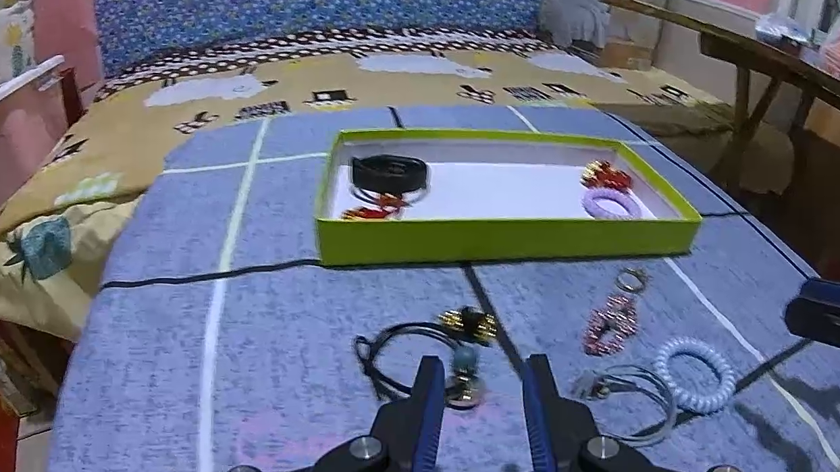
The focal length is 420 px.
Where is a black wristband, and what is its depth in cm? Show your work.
Position in the image: (395, 175)
Edges: (351, 174), (427, 174)
Size in the image = 427 - 351 = 76 px
True size ≈ 5.8 cm
Depth = focal length × true size / size in the image = 420 × 5.8 / 76 = 32.1 cm
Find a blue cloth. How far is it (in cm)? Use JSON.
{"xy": [286, 385], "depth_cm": 17.6}
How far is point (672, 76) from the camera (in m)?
1.34
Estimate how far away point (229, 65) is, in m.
0.90
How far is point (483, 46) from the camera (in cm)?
127.3
